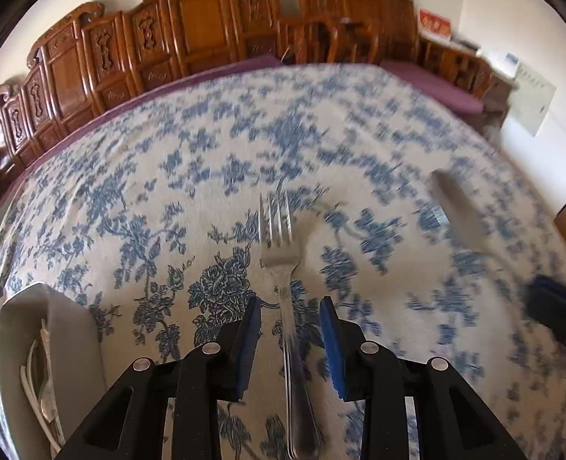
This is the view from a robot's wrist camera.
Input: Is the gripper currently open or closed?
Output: It is open.
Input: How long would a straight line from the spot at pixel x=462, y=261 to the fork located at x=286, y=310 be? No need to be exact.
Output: 15 centimetres.
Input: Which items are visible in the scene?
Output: Fork, blurred utensil, white container, floral tablecloth, wooden furniture
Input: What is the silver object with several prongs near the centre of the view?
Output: It is a fork.
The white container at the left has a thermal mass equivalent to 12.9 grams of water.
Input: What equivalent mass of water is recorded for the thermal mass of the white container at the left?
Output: 12.9 grams
